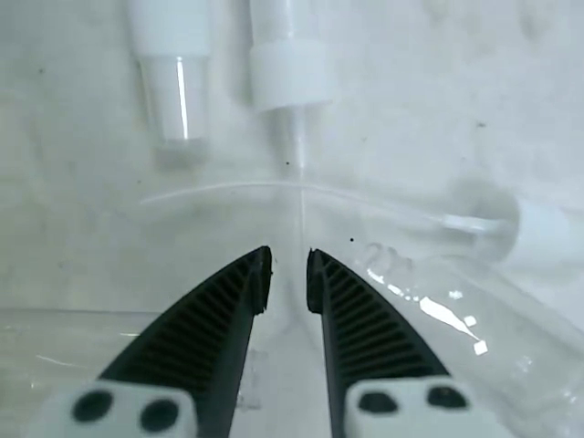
Is the point at (353, 236) less than 30 centimetres from the camera?
(A) Yes (B) No
-> (A)
Please tell me the depth of the point at (524, 232) as seen from the camera.
(A) 22.0 centimetres (B) 12.9 centimetres
-> (B)
Given the point at (384, 359) and the point at (477, 74), return the one farther from the camera.
(A) the point at (384, 359) (B) the point at (477, 74)
-> (B)
Depth estimate for the point at (170, 91), please.
(A) 11.5 centimetres (B) 55.4 centimetres (C) 5.2 centimetres (D) 25.2 centimetres
-> (A)
